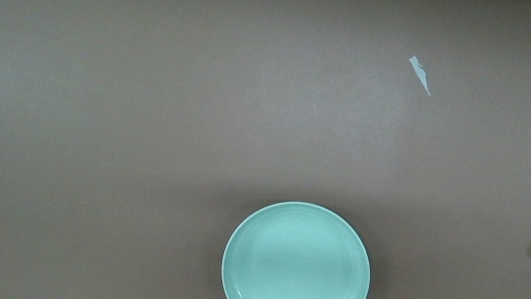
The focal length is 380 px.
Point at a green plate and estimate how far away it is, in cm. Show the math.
Location: (294, 260)
Endpoints: (222, 273), (369, 273)
Size in the image = 369 − 222 = 147 px
Actual size ≈ 19.6 cm
Distance = focal length × actual size / size in the image = 380 × 19.6 / 147 = 50.7 cm
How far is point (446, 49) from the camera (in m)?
0.476
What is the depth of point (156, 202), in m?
0.525
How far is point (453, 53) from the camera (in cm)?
47.6
